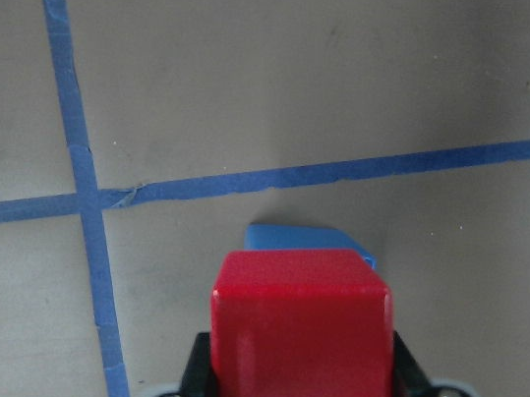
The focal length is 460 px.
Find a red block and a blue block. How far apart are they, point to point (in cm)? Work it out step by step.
Red block: at (301, 339), depth: about 12.4 cm
Blue block: at (303, 238), depth: about 21.7 cm
Offset in the image plane: about 2.0 cm
Depth offset = 21.7 - 12.4 = 9.3 cm
Total distance = sqrt(offset in the image plane^2 + depth offset^2) = sqrt(2.0^2 + 9.3^2) = 9.5 cm
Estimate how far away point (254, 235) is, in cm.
21.5
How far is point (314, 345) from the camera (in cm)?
12.3
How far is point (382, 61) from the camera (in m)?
0.216
